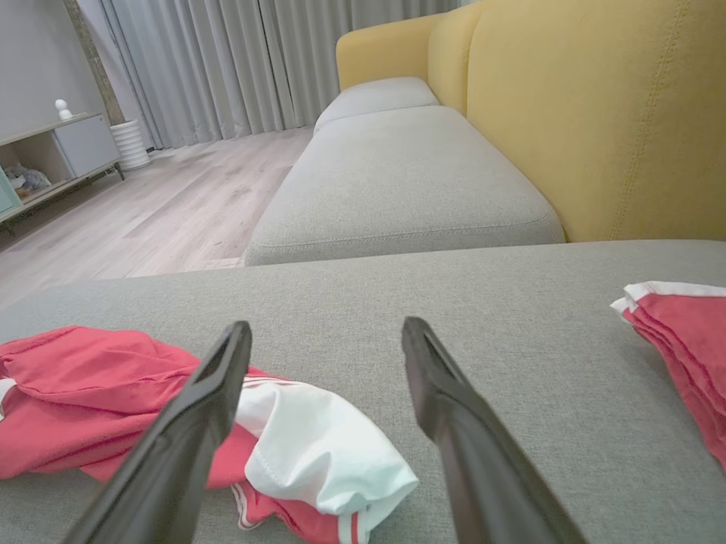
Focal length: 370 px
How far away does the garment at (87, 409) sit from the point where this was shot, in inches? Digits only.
9.4
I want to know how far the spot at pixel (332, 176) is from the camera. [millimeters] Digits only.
846
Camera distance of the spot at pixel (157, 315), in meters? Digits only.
0.417
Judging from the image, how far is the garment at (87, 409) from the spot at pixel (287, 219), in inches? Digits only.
20.2
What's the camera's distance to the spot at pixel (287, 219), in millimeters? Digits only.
708
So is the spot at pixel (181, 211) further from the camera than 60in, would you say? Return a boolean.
true
